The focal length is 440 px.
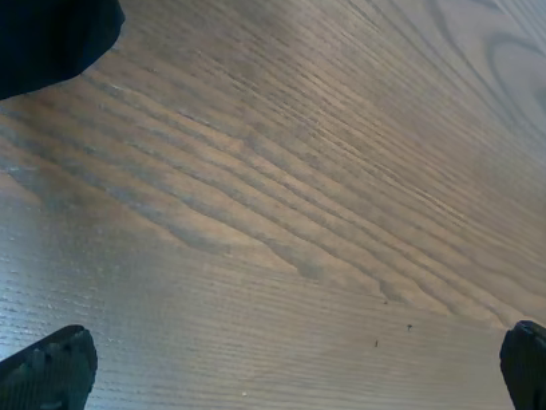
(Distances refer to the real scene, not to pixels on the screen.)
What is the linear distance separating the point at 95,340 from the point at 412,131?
26.8 cm

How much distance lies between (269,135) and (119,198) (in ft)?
0.325

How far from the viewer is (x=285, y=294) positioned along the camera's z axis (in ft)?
0.975

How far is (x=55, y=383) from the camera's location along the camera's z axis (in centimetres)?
8.4

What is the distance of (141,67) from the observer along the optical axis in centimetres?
23.7

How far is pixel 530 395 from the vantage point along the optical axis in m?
0.084

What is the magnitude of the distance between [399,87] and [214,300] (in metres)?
0.212

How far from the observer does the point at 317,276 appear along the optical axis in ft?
1.017

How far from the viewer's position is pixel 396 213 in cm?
34.5

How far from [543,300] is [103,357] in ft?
1.524

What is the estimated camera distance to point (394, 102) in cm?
33.2

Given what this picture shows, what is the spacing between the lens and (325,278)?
0.313 m

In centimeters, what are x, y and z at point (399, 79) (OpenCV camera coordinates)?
(10.0, -9.9, 33.4)

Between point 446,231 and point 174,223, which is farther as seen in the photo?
point 446,231

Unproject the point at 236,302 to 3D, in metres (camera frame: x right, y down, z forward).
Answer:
(-0.023, 0.061, 0.279)

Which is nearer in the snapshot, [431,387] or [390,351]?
[390,351]

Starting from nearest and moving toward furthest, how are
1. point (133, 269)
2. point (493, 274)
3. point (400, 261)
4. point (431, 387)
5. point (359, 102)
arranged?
1. point (133, 269)
2. point (359, 102)
3. point (400, 261)
4. point (431, 387)
5. point (493, 274)

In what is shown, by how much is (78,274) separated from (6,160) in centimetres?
6.5

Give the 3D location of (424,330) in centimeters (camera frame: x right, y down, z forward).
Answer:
(13.3, 10.9, 37.4)

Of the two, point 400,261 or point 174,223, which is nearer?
point 174,223

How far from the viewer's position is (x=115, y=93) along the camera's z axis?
232 mm

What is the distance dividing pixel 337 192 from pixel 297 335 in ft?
0.343

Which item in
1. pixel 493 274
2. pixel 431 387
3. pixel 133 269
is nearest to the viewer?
pixel 133 269
